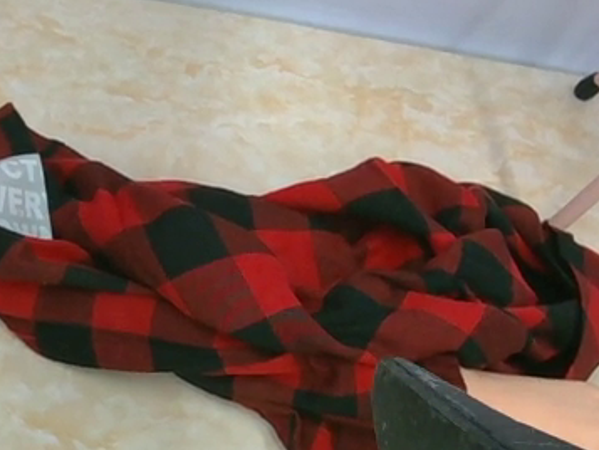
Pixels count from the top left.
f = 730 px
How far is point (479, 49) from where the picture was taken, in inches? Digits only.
30.9
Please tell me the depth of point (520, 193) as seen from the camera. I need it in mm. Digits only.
643
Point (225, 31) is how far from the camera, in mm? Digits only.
684
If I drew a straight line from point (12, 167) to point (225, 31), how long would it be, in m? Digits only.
0.312
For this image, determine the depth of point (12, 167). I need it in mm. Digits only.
427
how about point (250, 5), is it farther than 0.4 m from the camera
Yes.
